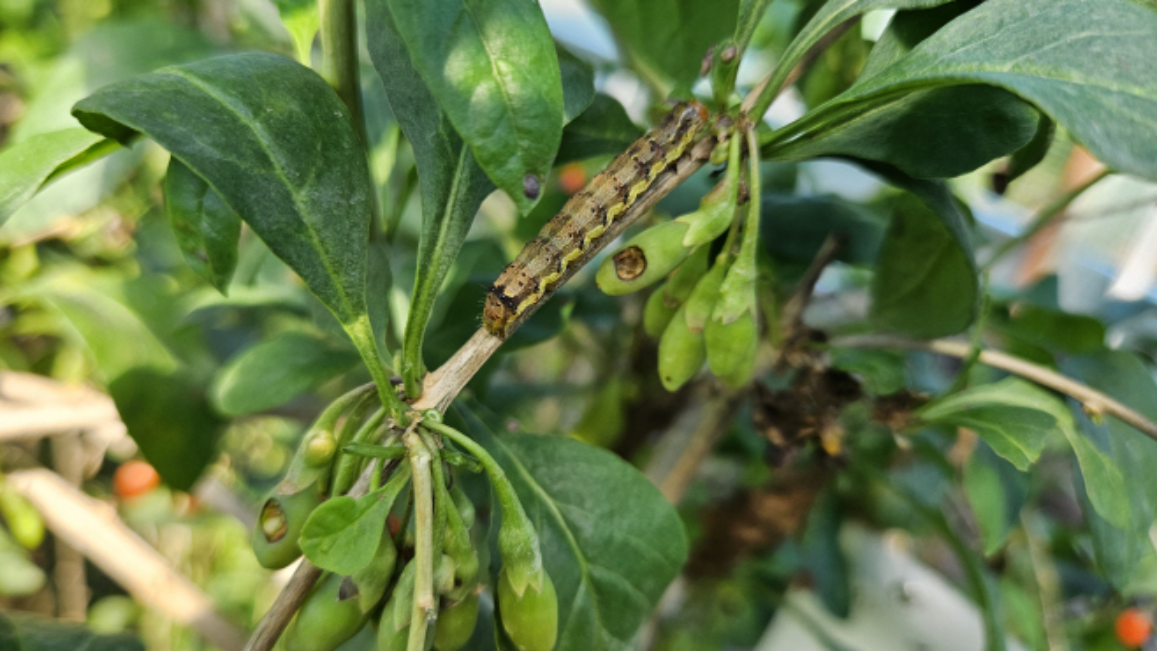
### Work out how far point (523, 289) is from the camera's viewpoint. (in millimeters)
94 millimeters or so.

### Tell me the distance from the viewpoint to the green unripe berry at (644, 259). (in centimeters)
Looks like 9.4 centimeters.

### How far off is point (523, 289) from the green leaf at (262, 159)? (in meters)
~0.029 meters

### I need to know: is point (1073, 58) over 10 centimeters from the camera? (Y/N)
N

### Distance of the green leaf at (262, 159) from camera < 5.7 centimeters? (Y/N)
N

